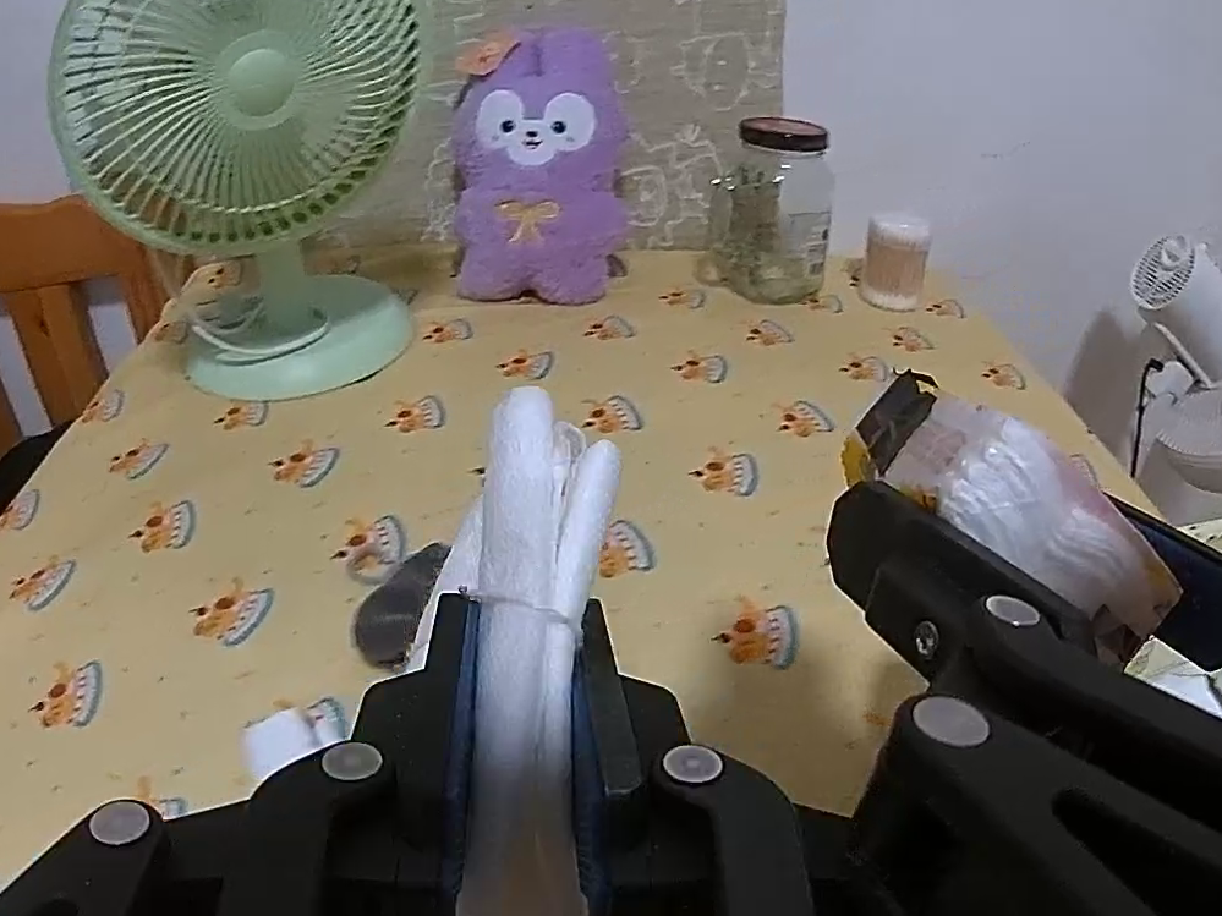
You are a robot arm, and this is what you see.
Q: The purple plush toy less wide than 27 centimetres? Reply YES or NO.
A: YES
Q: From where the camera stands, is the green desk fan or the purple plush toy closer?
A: the green desk fan
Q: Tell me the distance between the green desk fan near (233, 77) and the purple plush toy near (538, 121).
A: 26.9 centimetres
